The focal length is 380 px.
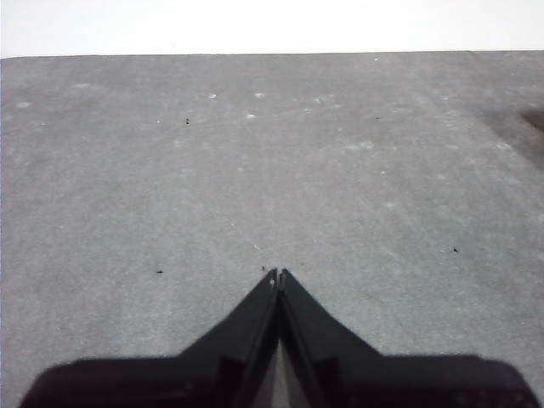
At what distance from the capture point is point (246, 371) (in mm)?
75

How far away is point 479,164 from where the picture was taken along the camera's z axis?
0.400 meters

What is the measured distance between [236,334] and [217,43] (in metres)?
0.677

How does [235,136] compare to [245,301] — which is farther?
[235,136]

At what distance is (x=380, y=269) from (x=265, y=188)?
0.132 m

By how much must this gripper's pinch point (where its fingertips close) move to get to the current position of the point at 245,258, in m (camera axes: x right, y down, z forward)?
(-0.024, 0.013, 0.148)

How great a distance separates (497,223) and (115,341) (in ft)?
0.986

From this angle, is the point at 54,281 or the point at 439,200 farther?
the point at 439,200

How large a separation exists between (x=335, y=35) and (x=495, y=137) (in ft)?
1.200

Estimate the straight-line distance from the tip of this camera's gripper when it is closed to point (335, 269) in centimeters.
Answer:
14.9

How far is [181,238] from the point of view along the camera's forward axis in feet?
0.976

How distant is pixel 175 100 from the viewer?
0.515 m

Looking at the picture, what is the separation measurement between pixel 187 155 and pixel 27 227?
15.6 cm

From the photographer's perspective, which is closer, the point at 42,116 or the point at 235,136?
the point at 235,136

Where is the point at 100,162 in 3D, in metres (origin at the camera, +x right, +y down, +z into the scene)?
(-0.176, -0.042, 0.385)

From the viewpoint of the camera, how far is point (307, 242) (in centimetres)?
29.7

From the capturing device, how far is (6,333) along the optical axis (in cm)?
22.8

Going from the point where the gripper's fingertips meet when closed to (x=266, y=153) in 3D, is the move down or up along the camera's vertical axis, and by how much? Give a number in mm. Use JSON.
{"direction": "up", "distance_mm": 81}

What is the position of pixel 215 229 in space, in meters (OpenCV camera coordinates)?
(-0.050, 0.020, 0.307)

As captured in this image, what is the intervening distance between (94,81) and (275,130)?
0.302m

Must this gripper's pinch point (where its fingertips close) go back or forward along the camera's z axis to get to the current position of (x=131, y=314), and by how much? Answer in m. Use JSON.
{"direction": "forward", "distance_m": 0.108}

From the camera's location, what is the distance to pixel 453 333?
0.235m

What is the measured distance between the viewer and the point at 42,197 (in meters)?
0.335

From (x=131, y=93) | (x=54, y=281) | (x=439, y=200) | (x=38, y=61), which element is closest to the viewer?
(x=54, y=281)

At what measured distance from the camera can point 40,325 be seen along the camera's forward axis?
0.763ft

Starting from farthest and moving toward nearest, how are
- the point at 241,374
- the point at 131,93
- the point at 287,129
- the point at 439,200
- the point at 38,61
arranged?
1. the point at 38,61
2. the point at 131,93
3. the point at 287,129
4. the point at 439,200
5. the point at 241,374

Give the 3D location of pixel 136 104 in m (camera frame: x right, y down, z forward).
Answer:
(-0.185, -0.131, 0.504)
